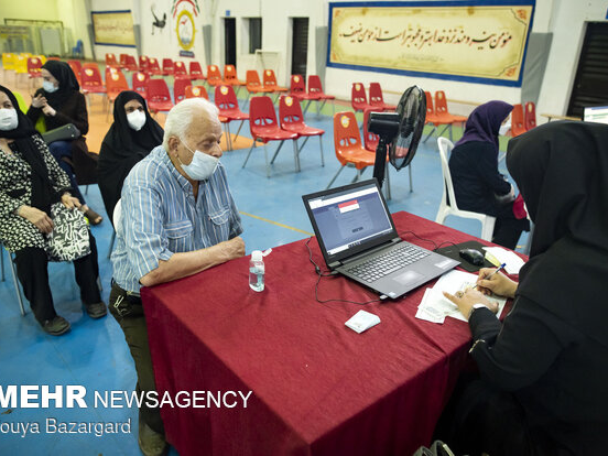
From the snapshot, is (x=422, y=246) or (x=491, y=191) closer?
(x=422, y=246)

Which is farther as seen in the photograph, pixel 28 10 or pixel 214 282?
pixel 28 10

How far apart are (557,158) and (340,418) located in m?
0.82

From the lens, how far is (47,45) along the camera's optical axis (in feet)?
66.8

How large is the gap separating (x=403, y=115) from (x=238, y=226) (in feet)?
3.16

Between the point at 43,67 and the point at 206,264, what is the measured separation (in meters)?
3.50

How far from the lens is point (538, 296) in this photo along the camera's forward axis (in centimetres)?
101

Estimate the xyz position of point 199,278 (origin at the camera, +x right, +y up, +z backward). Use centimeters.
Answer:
(-38, -18, -149)

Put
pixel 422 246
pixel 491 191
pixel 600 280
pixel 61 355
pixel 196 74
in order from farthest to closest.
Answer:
pixel 196 74
pixel 491 191
pixel 61 355
pixel 422 246
pixel 600 280

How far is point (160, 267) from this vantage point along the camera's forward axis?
1422 mm

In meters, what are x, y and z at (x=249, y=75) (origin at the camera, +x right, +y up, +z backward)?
(-1.26, 3.53, -9.52)

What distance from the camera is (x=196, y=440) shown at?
142cm

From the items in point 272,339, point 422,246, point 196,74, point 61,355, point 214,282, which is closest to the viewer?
point 272,339

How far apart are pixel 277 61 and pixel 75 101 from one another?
8857 millimetres

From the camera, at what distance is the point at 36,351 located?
7.18 ft

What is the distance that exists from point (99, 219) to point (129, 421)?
7.64 feet

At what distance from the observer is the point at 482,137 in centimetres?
281

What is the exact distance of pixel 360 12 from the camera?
9.63m

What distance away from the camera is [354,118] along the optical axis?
15.5ft

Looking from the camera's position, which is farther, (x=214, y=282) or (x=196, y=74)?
(x=196, y=74)

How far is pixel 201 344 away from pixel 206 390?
16cm

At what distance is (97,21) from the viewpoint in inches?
759

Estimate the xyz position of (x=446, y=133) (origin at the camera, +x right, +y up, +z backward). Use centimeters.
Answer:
(282, 186, -810)
